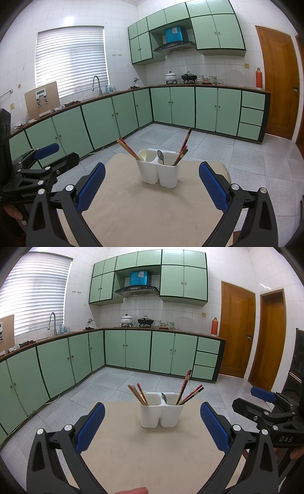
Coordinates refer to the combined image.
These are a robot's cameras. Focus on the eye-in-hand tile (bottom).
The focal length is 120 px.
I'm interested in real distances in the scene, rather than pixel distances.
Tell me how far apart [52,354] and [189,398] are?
1.510m

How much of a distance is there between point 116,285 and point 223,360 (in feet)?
8.931

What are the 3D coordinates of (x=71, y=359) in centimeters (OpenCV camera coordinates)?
(-113.2, -16.1, 133.7)

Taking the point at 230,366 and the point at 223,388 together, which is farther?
the point at 230,366

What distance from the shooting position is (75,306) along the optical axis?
1636 mm

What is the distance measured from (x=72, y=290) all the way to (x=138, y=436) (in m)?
2.520

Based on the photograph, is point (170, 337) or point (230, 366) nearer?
point (170, 337)

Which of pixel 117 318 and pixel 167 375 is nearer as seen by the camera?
pixel 167 375

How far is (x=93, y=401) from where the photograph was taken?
4.113ft

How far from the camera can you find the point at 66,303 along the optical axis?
1402 mm

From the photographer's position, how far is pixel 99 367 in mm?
2072

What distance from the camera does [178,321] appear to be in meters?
2.129

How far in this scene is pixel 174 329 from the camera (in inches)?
71.18

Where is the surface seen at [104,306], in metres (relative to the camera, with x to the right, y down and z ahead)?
(-1.168, -1.576, 2.354)

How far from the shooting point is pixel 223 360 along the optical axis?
2.178m

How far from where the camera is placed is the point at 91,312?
212.4cm

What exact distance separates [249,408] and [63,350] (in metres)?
1.682
